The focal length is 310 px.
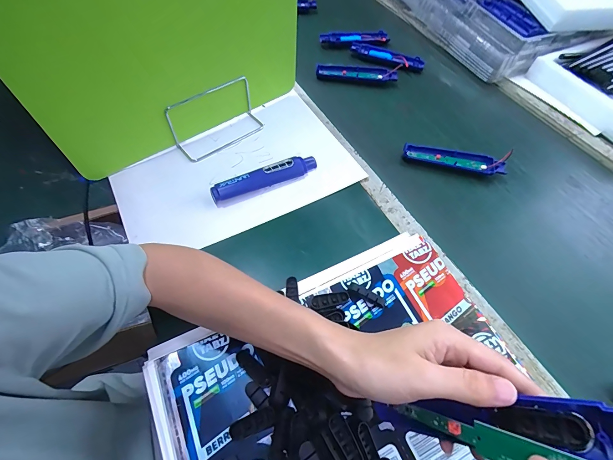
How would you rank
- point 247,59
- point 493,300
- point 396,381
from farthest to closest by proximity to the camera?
point 493,300 → point 247,59 → point 396,381

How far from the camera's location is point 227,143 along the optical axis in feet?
1.744

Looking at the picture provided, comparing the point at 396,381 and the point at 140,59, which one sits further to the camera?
the point at 140,59

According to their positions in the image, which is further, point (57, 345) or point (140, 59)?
point (140, 59)

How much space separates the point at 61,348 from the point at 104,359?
56.8cm

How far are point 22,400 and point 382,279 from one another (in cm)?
37.0

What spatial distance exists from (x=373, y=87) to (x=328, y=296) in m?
0.488

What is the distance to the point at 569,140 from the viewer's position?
23.54 inches

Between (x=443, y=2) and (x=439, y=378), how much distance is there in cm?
88.9

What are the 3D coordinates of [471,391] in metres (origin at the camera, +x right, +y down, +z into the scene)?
(0.108, 0.105, 0.200)

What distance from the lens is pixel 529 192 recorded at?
519 millimetres

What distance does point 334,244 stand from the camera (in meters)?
0.436

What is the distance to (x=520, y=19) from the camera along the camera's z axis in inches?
27.10

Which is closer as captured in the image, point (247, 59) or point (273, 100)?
point (247, 59)

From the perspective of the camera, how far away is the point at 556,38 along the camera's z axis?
66.0 centimetres

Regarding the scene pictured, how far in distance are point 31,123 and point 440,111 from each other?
176.9 centimetres

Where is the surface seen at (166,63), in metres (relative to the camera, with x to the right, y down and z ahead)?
(-0.163, -0.193, 0.354)

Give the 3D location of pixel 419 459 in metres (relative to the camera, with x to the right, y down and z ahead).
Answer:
(0.113, 0.230, 0.306)

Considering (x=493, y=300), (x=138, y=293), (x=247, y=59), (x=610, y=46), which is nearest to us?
(x=138, y=293)

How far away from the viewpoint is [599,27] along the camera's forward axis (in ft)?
2.178

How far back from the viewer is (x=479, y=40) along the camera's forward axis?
673mm

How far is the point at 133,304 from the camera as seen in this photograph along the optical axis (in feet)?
0.961

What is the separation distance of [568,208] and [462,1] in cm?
56.8
